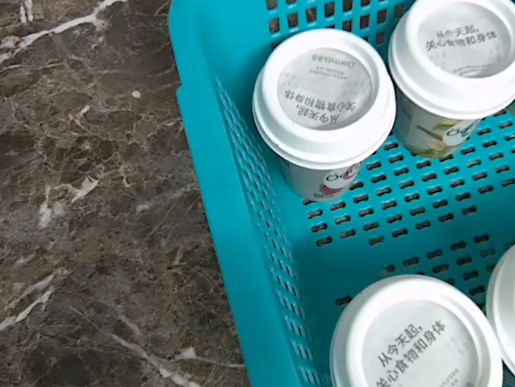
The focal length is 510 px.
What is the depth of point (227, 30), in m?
0.262
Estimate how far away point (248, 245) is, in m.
0.202
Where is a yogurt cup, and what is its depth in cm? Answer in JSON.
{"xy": [325, 89], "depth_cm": 26.3}
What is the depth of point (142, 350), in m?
0.296
